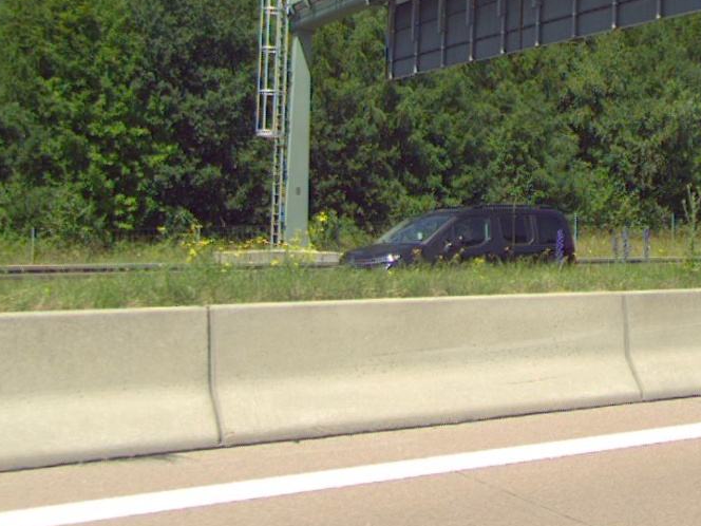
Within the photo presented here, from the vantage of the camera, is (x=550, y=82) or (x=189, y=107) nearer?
(x=189, y=107)

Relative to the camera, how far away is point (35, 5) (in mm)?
38065

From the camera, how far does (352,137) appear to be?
1565 inches

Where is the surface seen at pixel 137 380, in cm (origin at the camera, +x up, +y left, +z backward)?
(-67, 128, -631)

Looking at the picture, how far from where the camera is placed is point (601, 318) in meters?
8.21

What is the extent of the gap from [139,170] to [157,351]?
32024 mm

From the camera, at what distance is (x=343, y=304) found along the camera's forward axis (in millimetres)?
7014

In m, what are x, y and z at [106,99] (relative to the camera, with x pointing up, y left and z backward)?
(5.55, 8.64, -36.59)

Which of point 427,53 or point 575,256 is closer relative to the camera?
point 575,256

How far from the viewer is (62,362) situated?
20.0ft

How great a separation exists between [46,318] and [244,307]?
4.09ft

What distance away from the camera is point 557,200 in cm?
4548

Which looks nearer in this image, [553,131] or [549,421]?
[549,421]

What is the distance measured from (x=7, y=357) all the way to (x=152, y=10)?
33582mm

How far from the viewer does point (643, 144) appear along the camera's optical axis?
152 ft

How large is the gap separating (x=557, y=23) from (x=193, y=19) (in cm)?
2067

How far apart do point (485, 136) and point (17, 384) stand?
1598 inches

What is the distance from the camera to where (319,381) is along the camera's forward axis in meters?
6.88

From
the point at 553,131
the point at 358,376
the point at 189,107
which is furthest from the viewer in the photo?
the point at 553,131

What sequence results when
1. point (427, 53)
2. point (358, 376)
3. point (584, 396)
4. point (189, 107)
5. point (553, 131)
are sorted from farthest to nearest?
point (553, 131) > point (189, 107) > point (427, 53) > point (584, 396) > point (358, 376)

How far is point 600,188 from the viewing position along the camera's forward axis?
46318mm

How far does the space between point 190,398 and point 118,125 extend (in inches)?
1233

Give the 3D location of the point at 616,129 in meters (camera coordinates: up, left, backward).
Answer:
(5.90, -12.21, -47.34)
